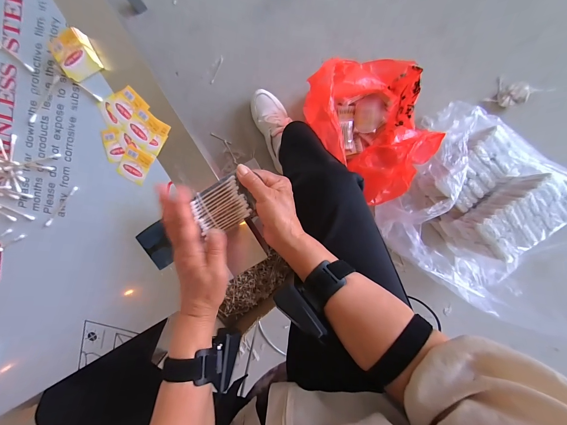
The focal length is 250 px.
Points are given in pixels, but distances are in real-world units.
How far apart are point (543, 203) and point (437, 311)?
42.5 cm

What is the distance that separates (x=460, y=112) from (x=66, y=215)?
89.1 centimetres

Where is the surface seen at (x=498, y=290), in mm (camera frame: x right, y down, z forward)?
(567, 205, 657)

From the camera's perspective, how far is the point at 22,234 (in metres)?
0.36

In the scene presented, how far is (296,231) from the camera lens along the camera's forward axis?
306 mm

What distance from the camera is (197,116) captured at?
76.8 cm

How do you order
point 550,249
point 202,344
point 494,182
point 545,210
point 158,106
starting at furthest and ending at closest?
point 550,249 > point 494,182 > point 545,210 > point 158,106 > point 202,344

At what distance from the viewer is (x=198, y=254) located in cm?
28.8

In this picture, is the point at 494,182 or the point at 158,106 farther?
the point at 494,182

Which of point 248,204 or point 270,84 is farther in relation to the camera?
point 270,84

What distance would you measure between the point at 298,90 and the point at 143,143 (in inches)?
22.65

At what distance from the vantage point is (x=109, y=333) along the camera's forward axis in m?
0.38

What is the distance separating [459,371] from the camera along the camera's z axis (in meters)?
0.22

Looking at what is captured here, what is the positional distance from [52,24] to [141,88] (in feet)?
0.46

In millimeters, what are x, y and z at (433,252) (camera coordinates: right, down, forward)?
(337, 90, 561)

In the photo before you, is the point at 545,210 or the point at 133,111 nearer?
the point at 133,111

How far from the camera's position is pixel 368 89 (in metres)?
0.58

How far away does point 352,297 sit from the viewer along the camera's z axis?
0.28m

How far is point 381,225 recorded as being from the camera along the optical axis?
674mm

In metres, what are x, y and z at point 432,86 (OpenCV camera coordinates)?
(0.459, -0.388, 0.768)

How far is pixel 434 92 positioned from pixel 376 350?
0.81 metres

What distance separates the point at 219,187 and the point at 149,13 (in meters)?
0.74

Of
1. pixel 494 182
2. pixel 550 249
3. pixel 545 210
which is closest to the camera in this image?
pixel 545 210
